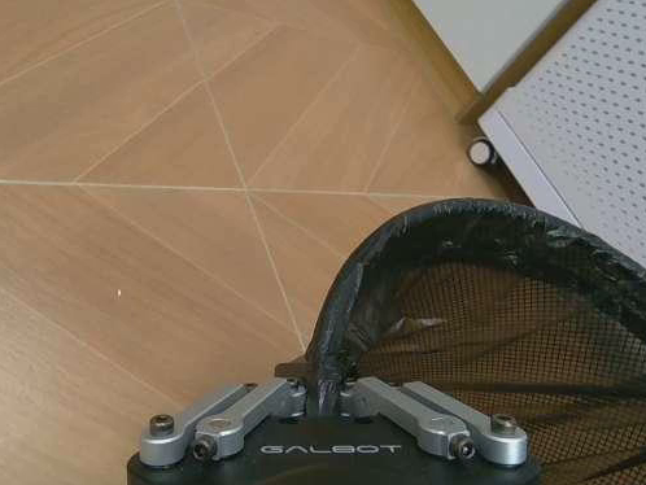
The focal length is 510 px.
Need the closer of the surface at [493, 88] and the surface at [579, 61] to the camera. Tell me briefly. The surface at [579, 61], it seems.
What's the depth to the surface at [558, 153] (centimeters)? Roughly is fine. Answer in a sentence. It's roughly 84 centimeters from the lens.
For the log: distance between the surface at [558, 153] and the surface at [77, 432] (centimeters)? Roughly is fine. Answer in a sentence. It's about 78 centimeters.
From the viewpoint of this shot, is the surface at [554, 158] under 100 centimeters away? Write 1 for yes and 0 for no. 1
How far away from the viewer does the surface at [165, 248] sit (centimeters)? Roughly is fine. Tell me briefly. About 53 centimeters from the camera.
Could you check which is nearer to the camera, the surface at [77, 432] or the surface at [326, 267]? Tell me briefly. The surface at [77, 432], by the look of it.
